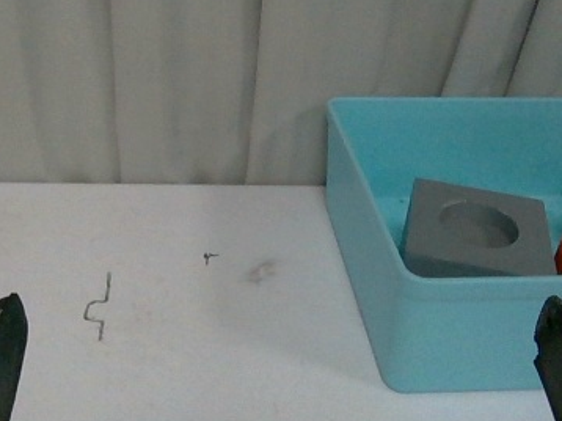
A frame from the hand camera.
Depth estimate for the point at x=435, y=401, please. Use inches. No need to be exact. Leave out the unit. 16
Report the depth value at the point at x=476, y=164. Use inches. No need to be exact. Leave out the unit. 24
What distance separates the point at x=402, y=201 from the camera in inches? No need to be exact. Leave out the unit. 24
How far away does the point at x=485, y=228 sit from the point where this was shot in inches? No need to be exact. Leave out the unit. 18
Guess how far the point at x=173, y=126 is from the lens. Use inches. No need to be exact. Leave out the unit. 22
